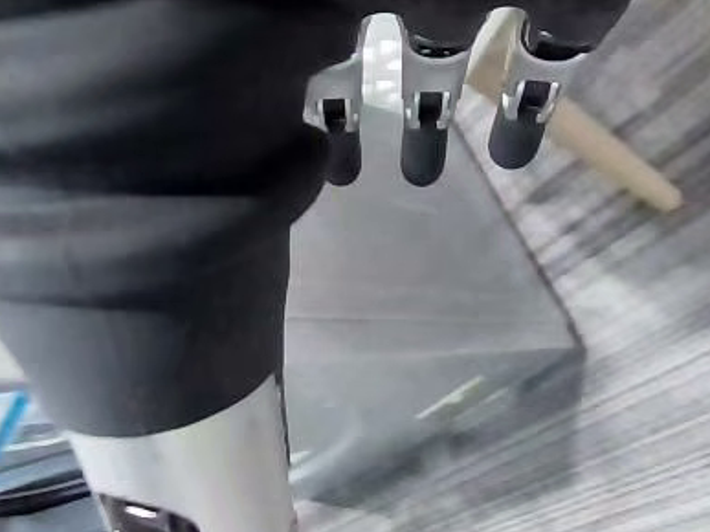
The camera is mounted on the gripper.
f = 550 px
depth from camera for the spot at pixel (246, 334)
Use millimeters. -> about 69 mm
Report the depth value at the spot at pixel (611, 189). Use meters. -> about 0.597 m
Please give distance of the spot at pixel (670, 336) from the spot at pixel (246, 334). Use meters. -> about 0.585 m
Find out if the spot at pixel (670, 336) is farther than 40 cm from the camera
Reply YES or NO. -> YES
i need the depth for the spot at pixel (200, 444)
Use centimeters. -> about 7.1 cm
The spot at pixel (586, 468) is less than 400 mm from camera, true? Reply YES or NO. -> NO
